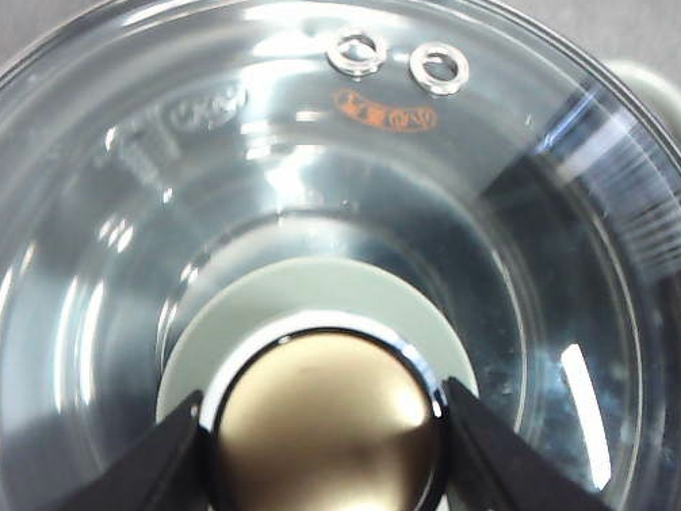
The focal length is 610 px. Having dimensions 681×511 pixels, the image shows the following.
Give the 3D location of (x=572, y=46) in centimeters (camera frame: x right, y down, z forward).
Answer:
(6.7, -6.0, 17.8)

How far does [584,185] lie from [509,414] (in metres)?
0.108

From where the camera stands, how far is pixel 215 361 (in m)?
0.126

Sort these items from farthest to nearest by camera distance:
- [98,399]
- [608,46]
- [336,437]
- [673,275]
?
[608,46] > [98,399] > [673,275] > [336,437]

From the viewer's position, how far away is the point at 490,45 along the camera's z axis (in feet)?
0.605

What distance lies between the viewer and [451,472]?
0.108m

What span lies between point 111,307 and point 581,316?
185 millimetres

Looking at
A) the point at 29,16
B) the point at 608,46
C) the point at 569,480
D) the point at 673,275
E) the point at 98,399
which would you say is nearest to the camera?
the point at 569,480

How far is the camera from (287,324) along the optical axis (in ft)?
0.371

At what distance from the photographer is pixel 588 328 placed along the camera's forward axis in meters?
0.226

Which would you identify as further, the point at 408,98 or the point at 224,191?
the point at 224,191

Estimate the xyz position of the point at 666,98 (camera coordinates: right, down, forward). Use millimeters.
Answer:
(113, -54, 215)

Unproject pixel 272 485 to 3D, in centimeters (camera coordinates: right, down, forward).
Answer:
(-1.2, 4.0, 10.8)

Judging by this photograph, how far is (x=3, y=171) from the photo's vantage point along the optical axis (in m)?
0.179

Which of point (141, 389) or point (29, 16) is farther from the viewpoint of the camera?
point (29, 16)

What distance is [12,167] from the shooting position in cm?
18.1

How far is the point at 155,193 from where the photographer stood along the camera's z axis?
0.238m

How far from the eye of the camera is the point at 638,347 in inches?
8.01

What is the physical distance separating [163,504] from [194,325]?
5.2 centimetres

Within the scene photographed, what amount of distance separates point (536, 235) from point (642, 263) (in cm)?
4.5

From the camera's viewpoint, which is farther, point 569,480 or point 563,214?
point 563,214

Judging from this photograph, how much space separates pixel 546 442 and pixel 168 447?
0.596 feet

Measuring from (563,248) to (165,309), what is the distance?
0.546ft
